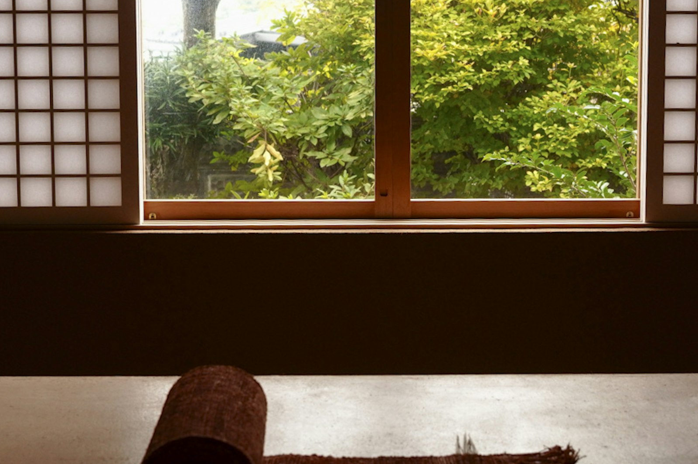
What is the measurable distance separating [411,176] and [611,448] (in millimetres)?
2644

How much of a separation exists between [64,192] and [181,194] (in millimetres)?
524

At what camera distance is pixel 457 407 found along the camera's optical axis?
6.28 ft

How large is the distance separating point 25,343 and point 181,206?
0.63 m

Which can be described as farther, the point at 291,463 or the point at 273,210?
the point at 273,210

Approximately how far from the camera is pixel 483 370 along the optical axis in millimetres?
3635

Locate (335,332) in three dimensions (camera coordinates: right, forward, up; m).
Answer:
(-0.04, 3.64, -0.31)

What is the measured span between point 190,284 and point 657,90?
157 cm

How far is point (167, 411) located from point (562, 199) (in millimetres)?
2395

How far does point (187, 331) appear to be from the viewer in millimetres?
3636

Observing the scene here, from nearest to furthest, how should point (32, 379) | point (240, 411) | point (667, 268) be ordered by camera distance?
point (240, 411)
point (32, 379)
point (667, 268)

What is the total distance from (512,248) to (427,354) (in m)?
0.42

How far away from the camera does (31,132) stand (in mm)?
3703

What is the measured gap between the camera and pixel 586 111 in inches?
225

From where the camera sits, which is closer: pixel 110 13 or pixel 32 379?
pixel 32 379

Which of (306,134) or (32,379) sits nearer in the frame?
(32,379)

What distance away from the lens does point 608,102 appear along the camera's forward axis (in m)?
5.71

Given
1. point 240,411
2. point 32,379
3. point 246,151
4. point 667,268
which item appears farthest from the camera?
point 246,151

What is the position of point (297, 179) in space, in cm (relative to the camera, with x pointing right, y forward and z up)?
(-20, 449, 20)

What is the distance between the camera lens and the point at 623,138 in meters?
5.73

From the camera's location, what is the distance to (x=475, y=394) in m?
1.99

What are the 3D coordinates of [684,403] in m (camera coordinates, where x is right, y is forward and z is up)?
(0.56, 1.92, -0.28)

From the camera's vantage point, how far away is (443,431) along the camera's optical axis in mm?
1796
